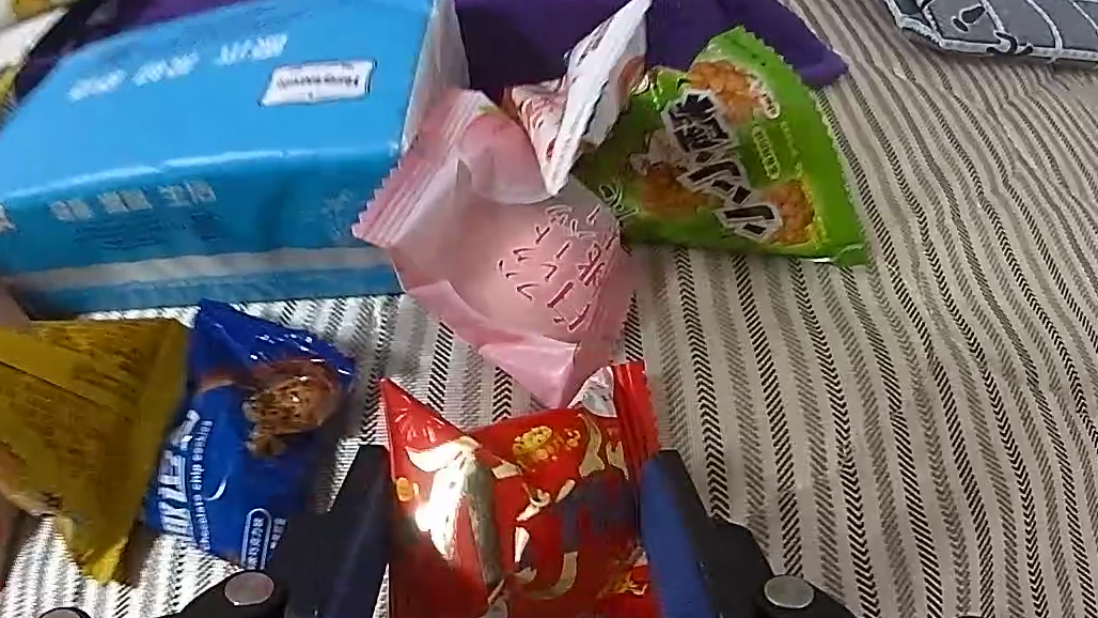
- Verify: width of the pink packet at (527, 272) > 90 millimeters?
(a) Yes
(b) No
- b
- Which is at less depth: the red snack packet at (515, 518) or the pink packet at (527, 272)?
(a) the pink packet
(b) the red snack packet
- b
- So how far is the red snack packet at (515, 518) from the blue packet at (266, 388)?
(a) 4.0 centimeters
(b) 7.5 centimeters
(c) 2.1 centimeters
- b
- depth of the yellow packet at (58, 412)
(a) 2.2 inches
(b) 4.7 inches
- b
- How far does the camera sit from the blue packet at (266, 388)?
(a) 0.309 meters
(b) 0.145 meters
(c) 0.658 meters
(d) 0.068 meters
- b
